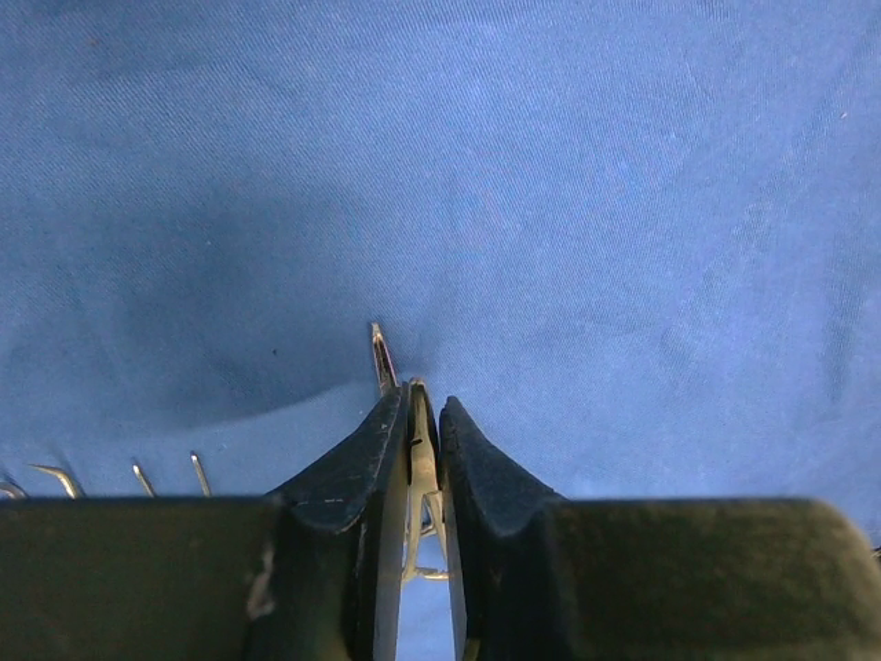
> In 3D, how far are the fingertips from the blue cloth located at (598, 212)?
(A) 71 millimeters
(B) 105 millimeters
A
